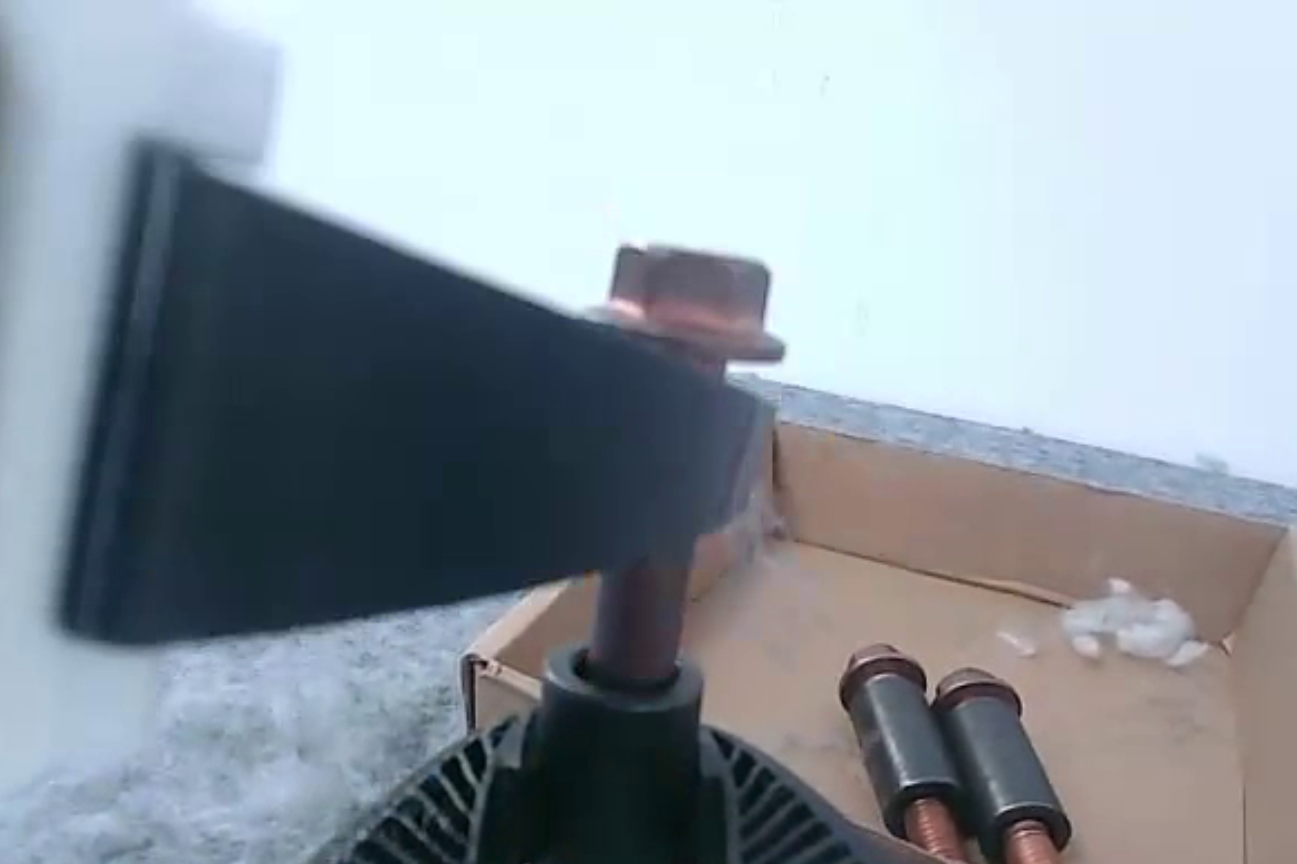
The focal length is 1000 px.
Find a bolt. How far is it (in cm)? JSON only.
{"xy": [1021, 822], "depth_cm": 19.1}
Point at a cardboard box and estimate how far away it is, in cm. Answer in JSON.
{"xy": [1208, 778], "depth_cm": 22.3}
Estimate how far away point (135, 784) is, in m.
0.216
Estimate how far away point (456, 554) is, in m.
0.070
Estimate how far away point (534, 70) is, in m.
0.427
